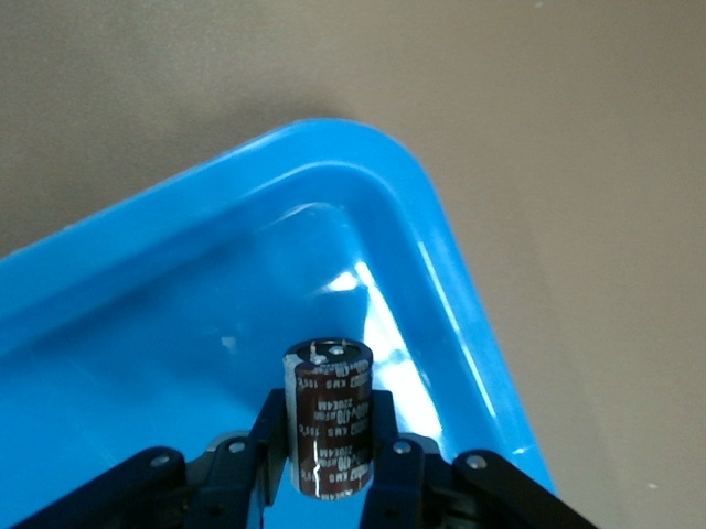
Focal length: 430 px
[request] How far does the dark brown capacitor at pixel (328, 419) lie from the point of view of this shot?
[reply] The dark brown capacitor at pixel (328, 419) has a depth from the camera of 13.1cm.
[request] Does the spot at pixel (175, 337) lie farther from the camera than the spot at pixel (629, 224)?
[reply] Nope.
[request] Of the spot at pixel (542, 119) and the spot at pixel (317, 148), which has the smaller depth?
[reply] Between the spot at pixel (542, 119) and the spot at pixel (317, 148), the one closer to the camera is the spot at pixel (317, 148).
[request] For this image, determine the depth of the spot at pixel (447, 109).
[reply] The spot at pixel (447, 109) sits 15.9cm from the camera.
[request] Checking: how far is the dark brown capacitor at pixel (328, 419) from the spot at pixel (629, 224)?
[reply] The straight-line distance between the dark brown capacitor at pixel (328, 419) and the spot at pixel (629, 224) is 15.3cm.
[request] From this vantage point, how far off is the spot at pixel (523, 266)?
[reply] The photo places the spot at pixel (523, 266) at a depth of 17.8cm.
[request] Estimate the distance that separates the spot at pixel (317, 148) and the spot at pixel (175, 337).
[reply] The vector from the spot at pixel (317, 148) to the spot at pixel (175, 337) has a length of 8.3cm.
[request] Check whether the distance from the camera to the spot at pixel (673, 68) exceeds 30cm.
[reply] Nope.
